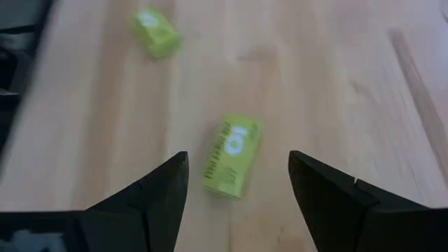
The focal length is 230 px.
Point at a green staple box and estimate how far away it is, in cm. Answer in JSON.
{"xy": [236, 143], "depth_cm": 15.0}
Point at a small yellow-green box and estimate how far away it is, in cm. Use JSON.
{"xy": [157, 33], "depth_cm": 19.6}
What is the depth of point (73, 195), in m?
0.167
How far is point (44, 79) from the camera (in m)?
0.213
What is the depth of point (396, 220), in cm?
5.5
